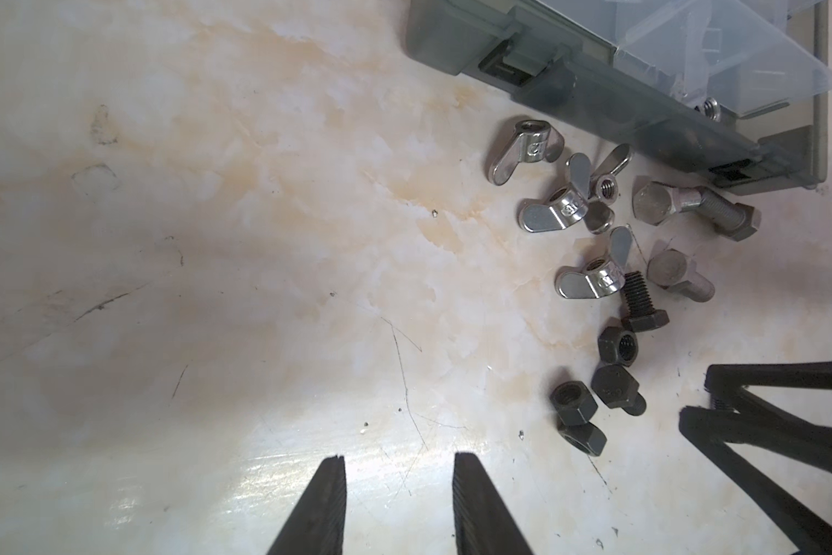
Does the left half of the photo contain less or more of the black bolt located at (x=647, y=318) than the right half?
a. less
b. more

a

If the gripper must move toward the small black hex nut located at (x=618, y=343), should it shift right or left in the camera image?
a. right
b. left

a

